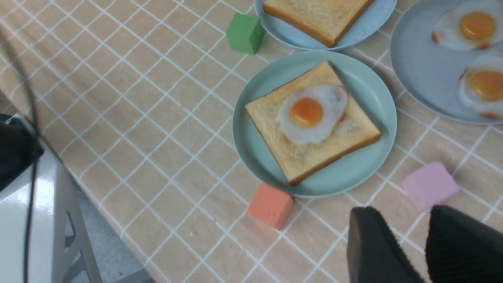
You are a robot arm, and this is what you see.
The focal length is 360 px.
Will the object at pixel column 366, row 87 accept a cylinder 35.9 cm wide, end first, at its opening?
No
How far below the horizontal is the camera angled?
Approximately 65 degrees
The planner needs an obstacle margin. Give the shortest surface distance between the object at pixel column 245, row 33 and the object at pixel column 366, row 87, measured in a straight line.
Approximately 3.3 cm
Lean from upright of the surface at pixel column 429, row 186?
Approximately 89 degrees
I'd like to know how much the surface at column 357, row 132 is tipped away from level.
Approximately 2 degrees
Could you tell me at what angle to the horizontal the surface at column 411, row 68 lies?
Approximately 6 degrees
